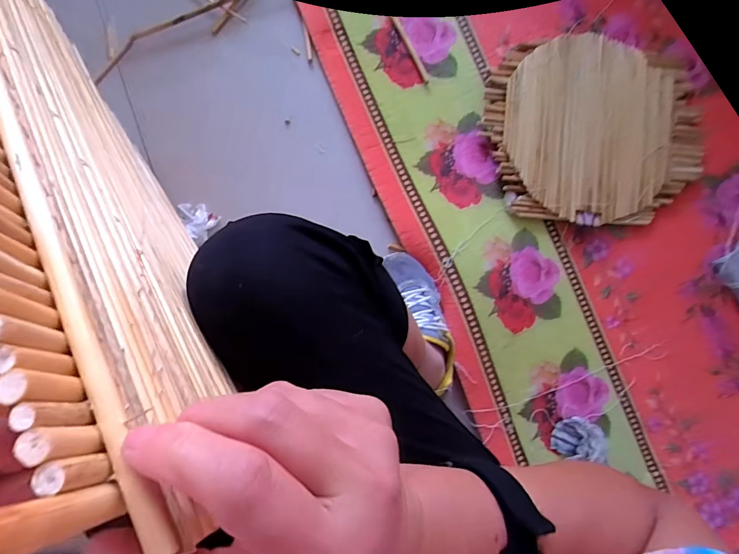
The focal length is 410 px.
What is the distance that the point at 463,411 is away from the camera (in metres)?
0.668

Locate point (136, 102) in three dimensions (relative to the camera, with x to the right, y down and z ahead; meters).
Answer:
(-0.377, -0.284, 0.662)

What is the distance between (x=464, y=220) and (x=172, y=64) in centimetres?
54.3

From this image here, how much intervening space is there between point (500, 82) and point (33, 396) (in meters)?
0.772

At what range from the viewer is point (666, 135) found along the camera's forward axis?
2.349ft

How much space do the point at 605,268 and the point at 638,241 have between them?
8.3 cm

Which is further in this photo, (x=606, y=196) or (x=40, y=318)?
(x=606, y=196)

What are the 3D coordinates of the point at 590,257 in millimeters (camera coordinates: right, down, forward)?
(384, -34, 711)

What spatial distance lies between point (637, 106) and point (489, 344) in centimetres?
50.4

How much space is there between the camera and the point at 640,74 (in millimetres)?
741

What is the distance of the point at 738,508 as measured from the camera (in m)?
0.694

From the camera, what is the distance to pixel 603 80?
72.6 cm

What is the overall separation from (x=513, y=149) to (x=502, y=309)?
27.3 cm

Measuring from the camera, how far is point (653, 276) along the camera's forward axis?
722 millimetres

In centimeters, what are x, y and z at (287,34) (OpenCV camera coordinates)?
(-13.9, -41.2, 69.4)

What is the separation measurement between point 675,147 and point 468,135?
0.405 metres

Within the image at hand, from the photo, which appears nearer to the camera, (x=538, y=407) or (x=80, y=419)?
(x=80, y=419)

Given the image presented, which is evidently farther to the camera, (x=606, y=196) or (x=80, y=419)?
(x=606, y=196)

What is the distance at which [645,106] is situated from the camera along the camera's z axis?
73.9cm

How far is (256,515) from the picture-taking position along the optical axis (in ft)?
0.360

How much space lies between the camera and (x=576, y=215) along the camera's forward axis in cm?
69.4
